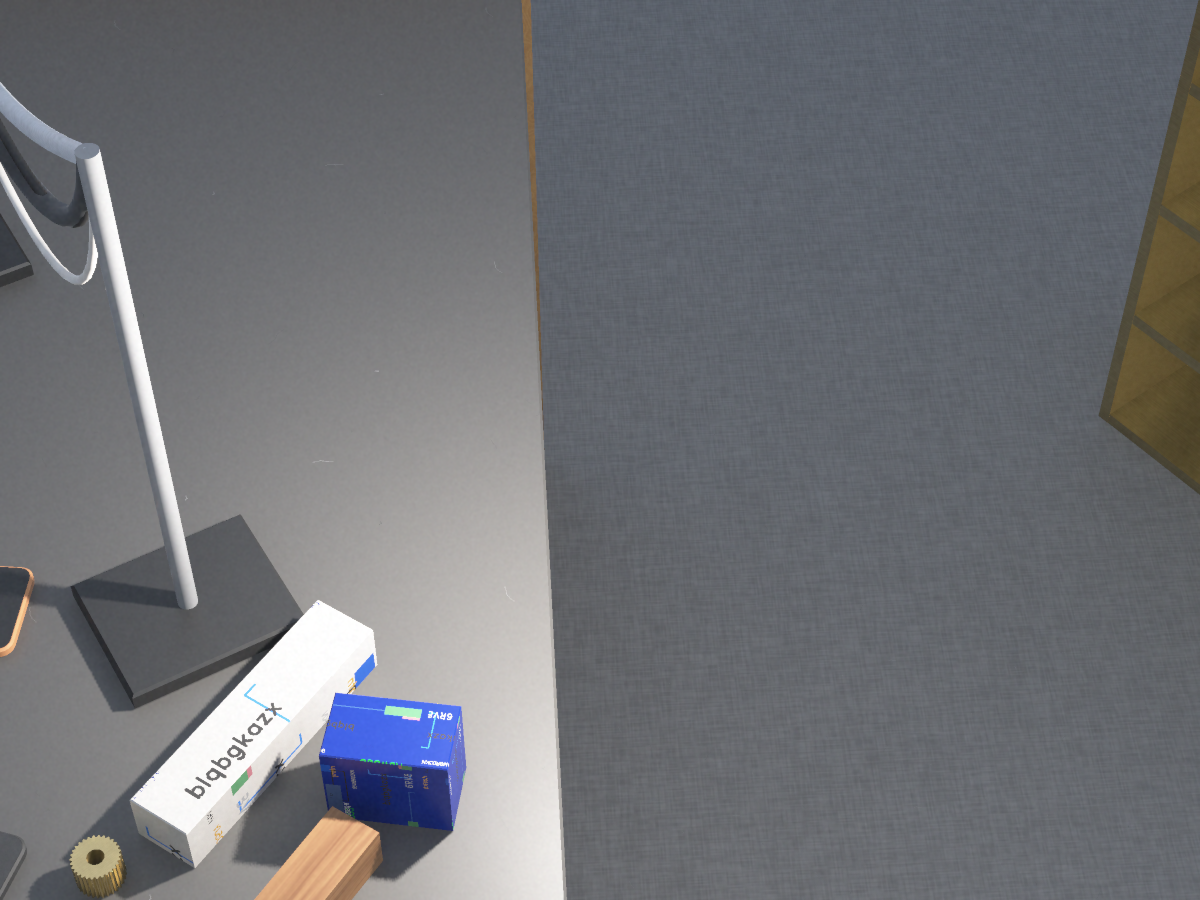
is the box at 394,760 behind point 1004,739 depth-wise
True or false?
false
What distance is the gear at 98,866 from the camera at? In meters, please. Just the number.
1.37
I want to know how far point 461,31 is from the camera. In meters, please. Just the number.
1.96
Along the viewing direction, how far away is point 806,871? In meters, please. Just the number.
2.30
distance from camera to point 1153,764? In meters, please. Just the number.
2.39
